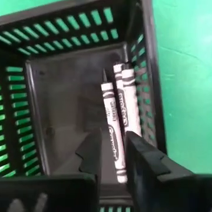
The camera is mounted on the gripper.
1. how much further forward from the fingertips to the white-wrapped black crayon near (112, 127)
2.8 cm.
